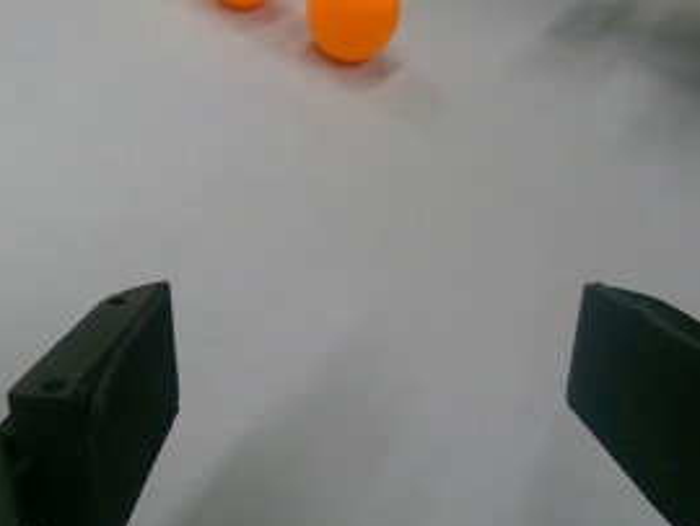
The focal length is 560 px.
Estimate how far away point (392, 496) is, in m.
0.141
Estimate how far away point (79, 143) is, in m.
0.194
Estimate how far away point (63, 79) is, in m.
0.213
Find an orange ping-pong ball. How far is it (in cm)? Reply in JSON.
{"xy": [351, 37], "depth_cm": 23.4}
